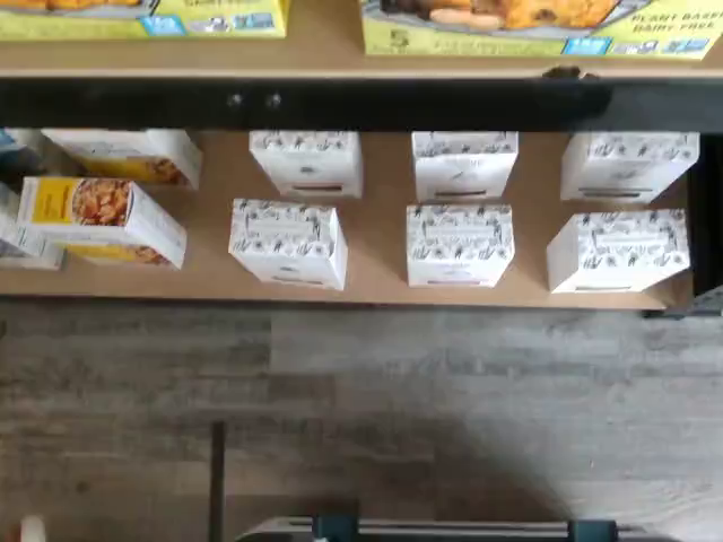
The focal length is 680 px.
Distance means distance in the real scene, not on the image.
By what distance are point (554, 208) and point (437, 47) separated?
69.6 centimetres

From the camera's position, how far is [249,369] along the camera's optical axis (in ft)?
3.366

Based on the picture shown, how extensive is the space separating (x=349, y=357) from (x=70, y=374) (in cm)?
42.7

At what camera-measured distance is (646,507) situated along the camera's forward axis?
0.946 metres

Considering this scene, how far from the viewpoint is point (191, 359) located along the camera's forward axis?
3.398ft

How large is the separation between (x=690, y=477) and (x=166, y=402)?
0.758 m

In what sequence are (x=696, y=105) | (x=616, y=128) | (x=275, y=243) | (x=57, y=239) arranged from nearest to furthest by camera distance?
1. (x=696, y=105)
2. (x=616, y=128)
3. (x=275, y=243)
4. (x=57, y=239)

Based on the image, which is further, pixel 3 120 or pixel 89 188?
pixel 89 188

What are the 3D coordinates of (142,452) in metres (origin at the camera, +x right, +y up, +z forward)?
(-0.337, -0.249, 1.012)

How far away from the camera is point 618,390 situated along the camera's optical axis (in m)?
0.981

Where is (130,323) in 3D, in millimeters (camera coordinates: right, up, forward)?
(-371, -62, 1054)

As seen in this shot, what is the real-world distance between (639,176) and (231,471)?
0.692m

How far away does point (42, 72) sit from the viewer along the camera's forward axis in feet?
1.106

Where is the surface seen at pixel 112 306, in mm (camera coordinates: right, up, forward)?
(-401, -36, 1062)

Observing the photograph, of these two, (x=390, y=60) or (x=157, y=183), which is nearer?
(x=390, y=60)

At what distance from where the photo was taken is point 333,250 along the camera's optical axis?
31.60 inches

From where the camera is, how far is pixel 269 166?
2.906 ft

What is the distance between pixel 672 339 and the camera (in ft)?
3.250

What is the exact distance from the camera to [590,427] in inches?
38.31

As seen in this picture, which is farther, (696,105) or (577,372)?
(577,372)

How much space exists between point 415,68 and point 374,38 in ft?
0.081

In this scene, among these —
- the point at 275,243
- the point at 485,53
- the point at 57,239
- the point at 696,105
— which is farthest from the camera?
the point at 57,239

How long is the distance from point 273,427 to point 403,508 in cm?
22.1
